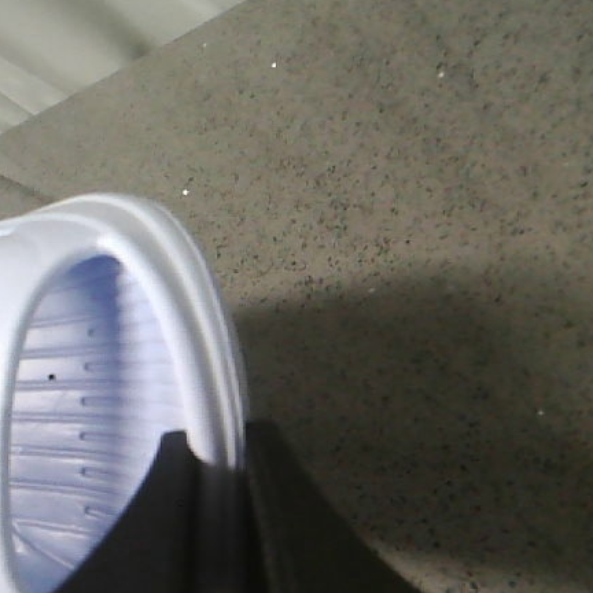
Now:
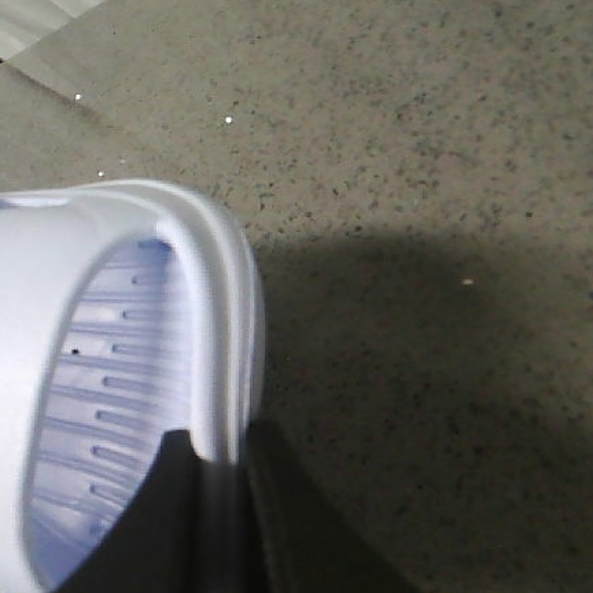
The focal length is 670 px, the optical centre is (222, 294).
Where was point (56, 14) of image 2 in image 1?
[18, 112]
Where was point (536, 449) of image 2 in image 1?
[422, 391]
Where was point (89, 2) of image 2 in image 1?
[49, 101]
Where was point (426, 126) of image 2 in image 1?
[336, 189]
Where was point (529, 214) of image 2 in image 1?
[408, 242]
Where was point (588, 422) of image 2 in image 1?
[452, 368]
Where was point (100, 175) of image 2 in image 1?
hidden
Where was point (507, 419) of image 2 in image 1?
[403, 375]
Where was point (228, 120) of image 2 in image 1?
[185, 192]
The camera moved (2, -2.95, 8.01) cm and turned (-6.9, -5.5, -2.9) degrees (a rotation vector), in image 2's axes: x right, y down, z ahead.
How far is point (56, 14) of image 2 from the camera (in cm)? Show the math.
In image 1: (18, 112)
Lens distortion: small
Corrected for the turn = (18, 112) rotated by (6.9, 5.5, 2.9) degrees = (91, 19)
Shift in x = 91 - 56 = 35 px
Pixels from centre = 91 - 222 = -131 px
Depth = (focal length * move right - pixels from centre * move ahead) / shift = (670 * 2 - (-131) * 8.01) / 35 = (1340 - (-1049.31)) / 35 = 2389.31 / 35 = 68.3 cm
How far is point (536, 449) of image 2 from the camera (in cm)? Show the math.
In image 1: (422, 391)
Lens distortion: small
Corrected for the turn = (422, 391) rotated by (6.9, 5.5, 2.9) degrees = (488, 323)
Shift in y = 323 - 449 = -126 px
Pixels from centre = 323 - 294 = 29 px
Depth = (focal length * move down - pixels from centre * move ahead) / shift = (670 * (-2.95) - 29 * 8.01) / (-126) = (-1976.5 - 232.29) / (-126) = -2208.79 / (-126) = 17.5 cm
